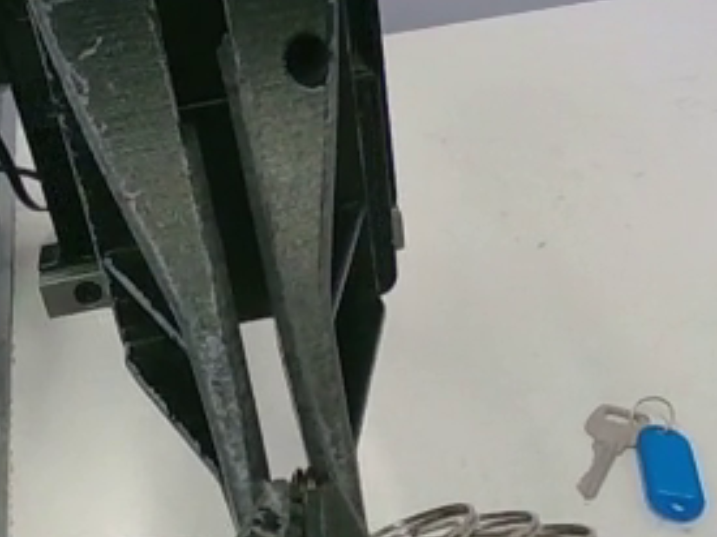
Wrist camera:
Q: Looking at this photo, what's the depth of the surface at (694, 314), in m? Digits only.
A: 0.478
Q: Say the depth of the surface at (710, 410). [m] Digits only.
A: 0.425
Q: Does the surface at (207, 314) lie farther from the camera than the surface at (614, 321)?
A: nope
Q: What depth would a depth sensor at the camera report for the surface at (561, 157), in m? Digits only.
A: 0.604
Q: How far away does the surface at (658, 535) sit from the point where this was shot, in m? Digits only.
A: 0.372
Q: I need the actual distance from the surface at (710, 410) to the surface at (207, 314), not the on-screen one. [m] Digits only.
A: 0.321
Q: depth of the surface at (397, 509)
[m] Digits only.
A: 0.388
